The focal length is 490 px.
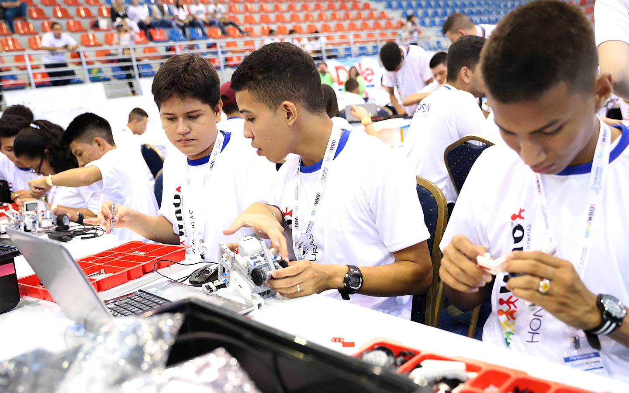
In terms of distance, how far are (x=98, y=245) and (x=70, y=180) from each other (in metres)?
0.68

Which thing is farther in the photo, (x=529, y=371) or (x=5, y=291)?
(x=5, y=291)

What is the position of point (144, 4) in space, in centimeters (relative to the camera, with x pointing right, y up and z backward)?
(-399, 451, -1158)

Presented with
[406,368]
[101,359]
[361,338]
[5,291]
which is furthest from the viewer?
[5,291]

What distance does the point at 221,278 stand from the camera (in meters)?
1.56

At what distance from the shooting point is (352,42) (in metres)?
12.7

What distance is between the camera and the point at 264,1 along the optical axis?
14.4m

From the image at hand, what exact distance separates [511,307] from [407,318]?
0.59m

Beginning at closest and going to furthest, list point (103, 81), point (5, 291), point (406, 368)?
point (406, 368), point (5, 291), point (103, 81)

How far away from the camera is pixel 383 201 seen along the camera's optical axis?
1.69 meters

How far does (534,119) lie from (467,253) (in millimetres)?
327

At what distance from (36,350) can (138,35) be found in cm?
1123

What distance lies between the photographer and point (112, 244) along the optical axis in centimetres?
240

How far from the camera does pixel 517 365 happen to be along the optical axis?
992 mm

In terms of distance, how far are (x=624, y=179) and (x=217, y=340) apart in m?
1.00

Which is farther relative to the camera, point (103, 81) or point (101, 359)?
point (103, 81)

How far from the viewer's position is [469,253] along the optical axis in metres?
1.12

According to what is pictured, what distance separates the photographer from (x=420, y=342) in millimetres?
1121

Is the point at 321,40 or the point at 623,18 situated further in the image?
the point at 321,40

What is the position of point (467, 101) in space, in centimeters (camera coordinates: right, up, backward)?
(97, 60, -314)

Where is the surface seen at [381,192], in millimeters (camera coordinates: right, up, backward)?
(229, 14, -1688)

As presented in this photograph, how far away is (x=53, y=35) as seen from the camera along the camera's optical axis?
9453 mm

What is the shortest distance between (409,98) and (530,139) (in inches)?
179
